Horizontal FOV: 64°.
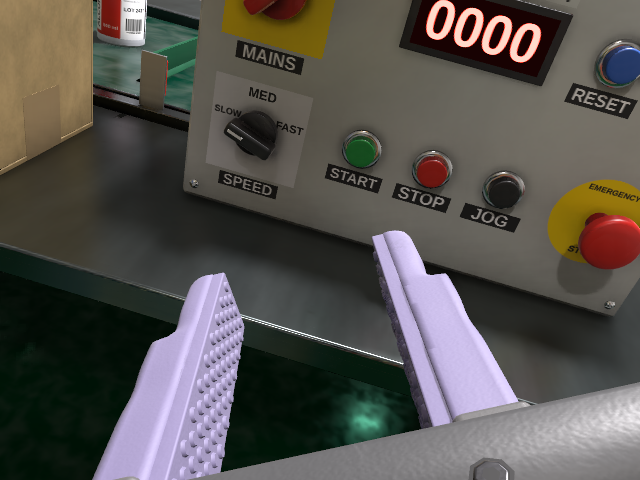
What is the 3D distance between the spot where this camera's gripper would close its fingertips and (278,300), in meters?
0.20

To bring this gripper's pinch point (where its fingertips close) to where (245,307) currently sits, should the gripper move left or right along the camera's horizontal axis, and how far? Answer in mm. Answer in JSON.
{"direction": "left", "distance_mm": 45}

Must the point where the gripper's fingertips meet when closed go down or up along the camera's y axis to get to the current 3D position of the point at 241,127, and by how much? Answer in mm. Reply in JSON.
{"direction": "up", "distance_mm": 95}

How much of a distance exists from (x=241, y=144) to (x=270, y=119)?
3.1 centimetres

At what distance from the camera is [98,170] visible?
0.45 metres

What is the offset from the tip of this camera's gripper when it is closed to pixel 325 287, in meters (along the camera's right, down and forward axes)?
(0.008, 0.022, 0.223)

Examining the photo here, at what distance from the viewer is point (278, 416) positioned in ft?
3.92

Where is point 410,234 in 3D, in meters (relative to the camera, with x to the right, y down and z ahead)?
(0.074, -0.004, 0.418)

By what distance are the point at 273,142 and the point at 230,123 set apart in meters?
0.04

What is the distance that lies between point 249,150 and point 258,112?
3.1 cm

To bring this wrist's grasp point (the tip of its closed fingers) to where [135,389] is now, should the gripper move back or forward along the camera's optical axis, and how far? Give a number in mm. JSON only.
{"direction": "back", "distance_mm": 45}

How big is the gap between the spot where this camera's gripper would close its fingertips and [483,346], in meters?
0.07

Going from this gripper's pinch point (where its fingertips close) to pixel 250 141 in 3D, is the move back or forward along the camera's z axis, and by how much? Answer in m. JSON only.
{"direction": "forward", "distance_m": 0.223}

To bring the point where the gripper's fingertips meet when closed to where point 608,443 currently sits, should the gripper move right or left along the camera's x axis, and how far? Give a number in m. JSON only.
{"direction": "right", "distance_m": 0.035}

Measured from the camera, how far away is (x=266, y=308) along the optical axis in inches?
13.39

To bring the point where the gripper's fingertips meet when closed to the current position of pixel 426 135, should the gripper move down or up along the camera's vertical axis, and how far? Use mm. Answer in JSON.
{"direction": "up", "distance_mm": 89}

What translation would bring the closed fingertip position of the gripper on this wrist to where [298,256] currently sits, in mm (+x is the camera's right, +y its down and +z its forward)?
(-13, 0, 250)

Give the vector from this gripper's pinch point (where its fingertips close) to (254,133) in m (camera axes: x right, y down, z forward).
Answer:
(-0.044, -0.092, 0.229)

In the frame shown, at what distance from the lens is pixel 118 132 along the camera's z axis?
52.0cm

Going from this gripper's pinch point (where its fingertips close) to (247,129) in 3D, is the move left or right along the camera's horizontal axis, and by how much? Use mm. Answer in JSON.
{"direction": "left", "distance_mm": 49}
